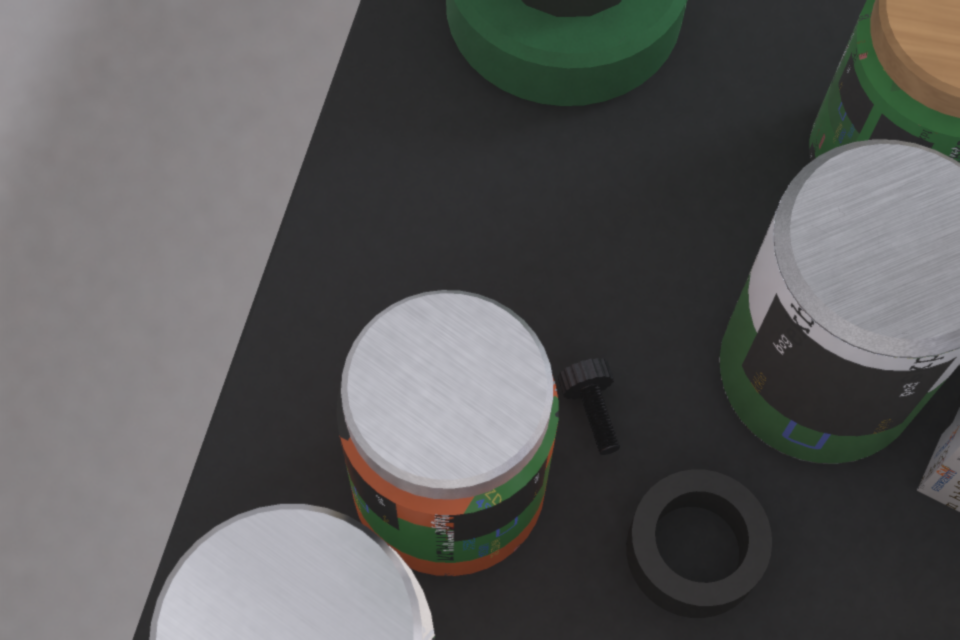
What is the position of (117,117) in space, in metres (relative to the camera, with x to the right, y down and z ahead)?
(-0.211, -0.118, 0.854)

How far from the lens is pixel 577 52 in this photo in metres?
0.557

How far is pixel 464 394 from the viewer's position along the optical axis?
0.430 m

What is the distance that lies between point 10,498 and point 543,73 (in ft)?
1.454

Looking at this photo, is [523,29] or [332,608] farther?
[523,29]

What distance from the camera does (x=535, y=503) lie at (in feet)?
1.575

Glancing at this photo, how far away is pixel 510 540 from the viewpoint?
49.0cm

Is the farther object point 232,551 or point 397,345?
point 397,345

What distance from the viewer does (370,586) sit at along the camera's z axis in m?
0.360

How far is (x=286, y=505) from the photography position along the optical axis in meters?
0.369

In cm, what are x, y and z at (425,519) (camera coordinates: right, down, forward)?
(-1.6, 6.0, 44.3)

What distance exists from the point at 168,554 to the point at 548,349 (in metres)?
0.156

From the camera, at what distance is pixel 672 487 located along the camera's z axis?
506mm

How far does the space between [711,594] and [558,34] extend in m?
0.218

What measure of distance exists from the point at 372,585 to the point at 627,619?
0.170m

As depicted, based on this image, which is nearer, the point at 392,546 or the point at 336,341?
the point at 392,546

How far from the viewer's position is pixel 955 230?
1.458 ft
